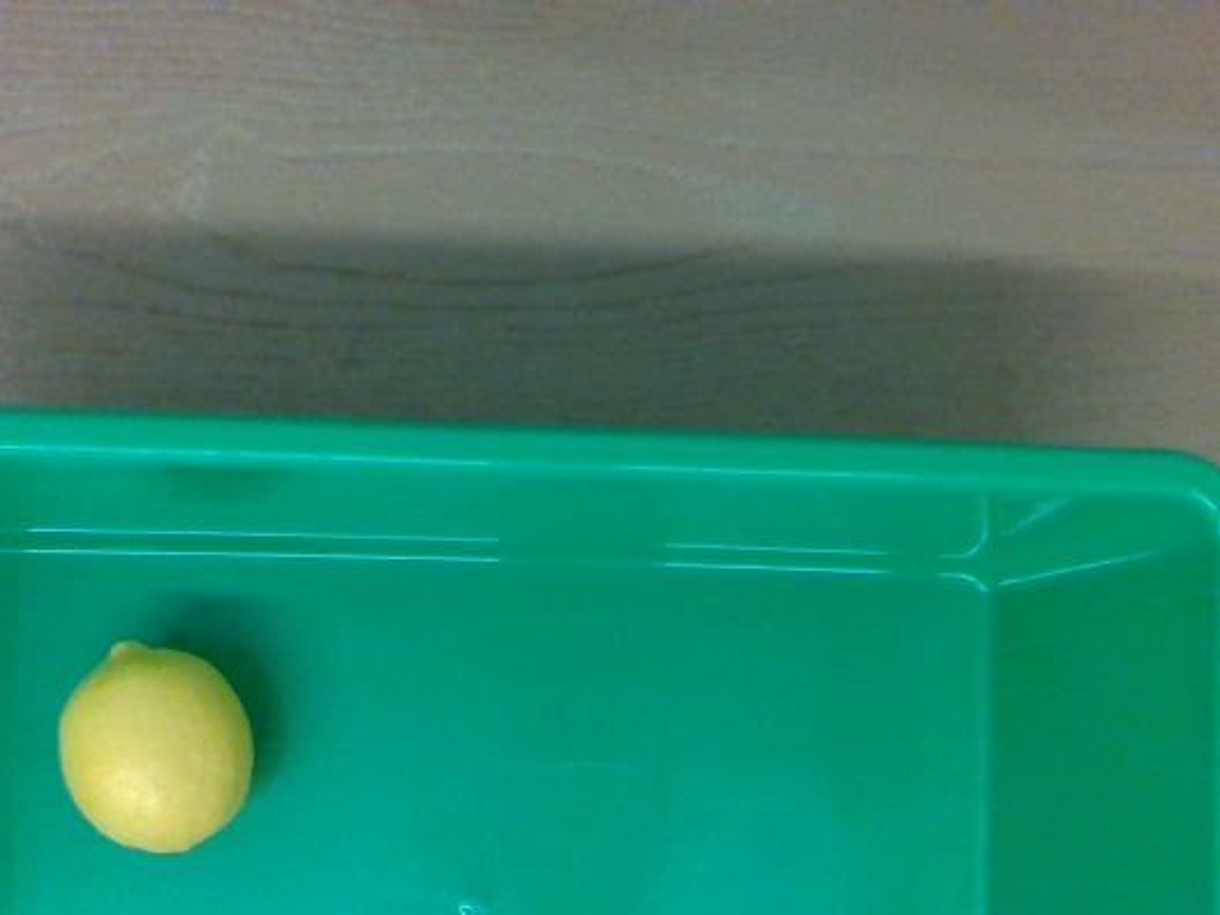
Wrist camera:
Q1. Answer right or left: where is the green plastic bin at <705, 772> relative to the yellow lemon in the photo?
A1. right

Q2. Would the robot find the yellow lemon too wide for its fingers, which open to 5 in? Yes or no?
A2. no

